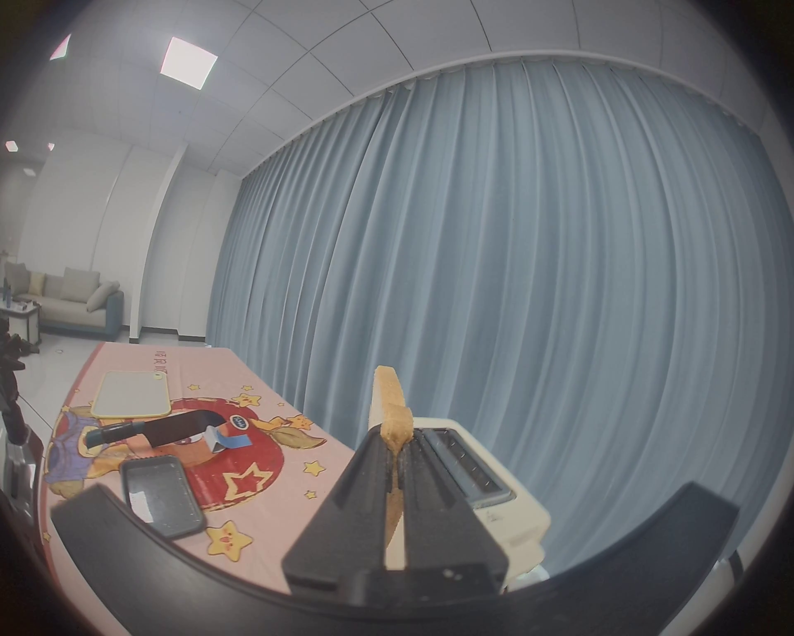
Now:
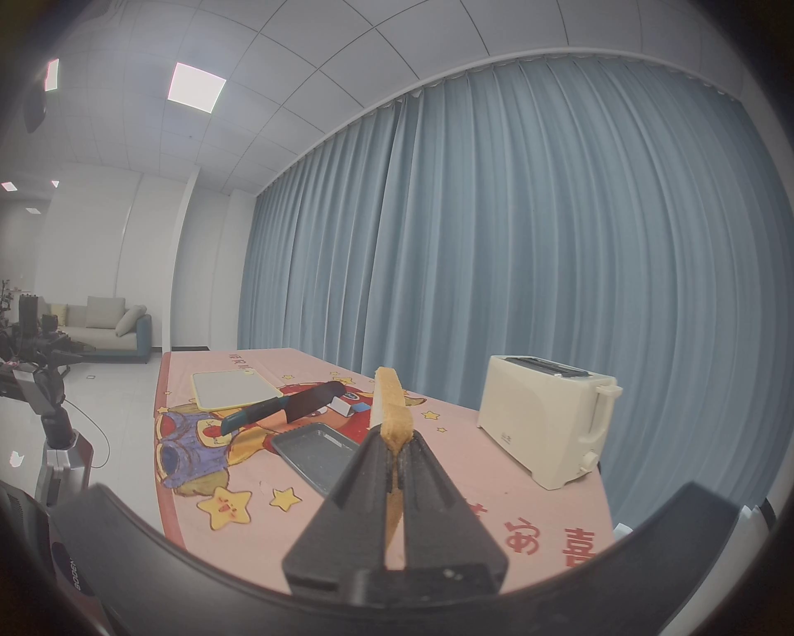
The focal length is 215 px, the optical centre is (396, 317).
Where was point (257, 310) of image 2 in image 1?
[226, 297]
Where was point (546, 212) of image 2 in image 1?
[527, 222]
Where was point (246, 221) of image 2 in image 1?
[228, 203]
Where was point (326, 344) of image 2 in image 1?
[280, 341]
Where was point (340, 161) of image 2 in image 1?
[320, 149]
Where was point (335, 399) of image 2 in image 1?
[209, 428]
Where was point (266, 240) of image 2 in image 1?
[243, 225]
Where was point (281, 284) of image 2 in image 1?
[248, 273]
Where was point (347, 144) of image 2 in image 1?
[331, 133]
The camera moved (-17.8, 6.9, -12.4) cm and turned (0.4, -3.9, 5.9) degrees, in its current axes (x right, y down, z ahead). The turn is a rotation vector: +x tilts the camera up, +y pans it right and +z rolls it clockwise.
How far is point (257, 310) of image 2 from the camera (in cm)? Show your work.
Same point in image 1: (226, 297)
Lens distortion: too large to triangulate
Depth by eye: about 256.4 cm
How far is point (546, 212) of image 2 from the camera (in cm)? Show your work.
Same point in image 1: (527, 222)
Lens distortion: too large to triangulate
Depth by eye: about 79.2 cm
